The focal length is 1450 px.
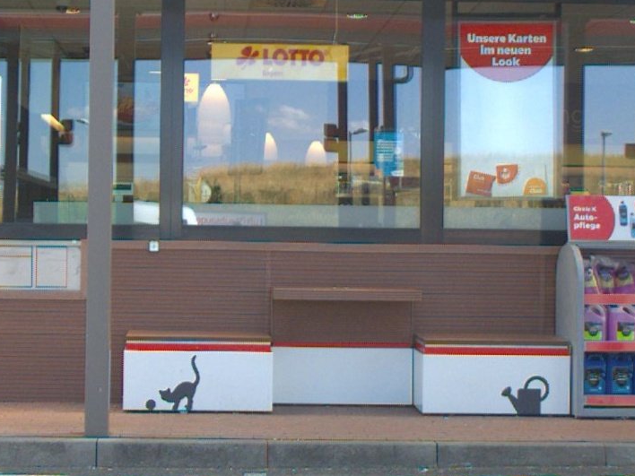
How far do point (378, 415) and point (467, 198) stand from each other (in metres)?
1.89

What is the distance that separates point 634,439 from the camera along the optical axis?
8.83m

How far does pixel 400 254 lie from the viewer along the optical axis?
10300mm

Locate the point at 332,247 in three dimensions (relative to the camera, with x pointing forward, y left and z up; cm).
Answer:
(1025, -10, -6)

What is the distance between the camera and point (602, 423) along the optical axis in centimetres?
961

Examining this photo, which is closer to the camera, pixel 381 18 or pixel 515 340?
pixel 515 340

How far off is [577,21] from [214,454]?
616 centimetres

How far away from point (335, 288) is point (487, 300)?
1.18m

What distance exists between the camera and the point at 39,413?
943 centimetres

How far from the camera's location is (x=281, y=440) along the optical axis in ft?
27.9

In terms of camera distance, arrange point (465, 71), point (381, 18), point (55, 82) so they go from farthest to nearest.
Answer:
point (55, 82), point (381, 18), point (465, 71)

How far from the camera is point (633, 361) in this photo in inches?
389

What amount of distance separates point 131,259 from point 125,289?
0.21 meters

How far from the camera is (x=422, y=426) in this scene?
30.1ft

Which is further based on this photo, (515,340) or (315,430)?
(515,340)

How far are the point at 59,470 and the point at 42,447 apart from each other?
21cm

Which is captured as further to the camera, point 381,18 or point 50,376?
point 381,18

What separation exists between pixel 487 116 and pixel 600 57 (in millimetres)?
5256

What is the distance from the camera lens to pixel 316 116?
17451 mm

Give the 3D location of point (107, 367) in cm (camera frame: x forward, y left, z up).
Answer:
(997, 145, -85)

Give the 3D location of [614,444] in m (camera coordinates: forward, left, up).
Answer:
(8.63, -1.74, -1.15)

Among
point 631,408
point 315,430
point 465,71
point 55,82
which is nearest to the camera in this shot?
point 315,430

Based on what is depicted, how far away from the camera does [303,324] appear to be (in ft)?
33.4
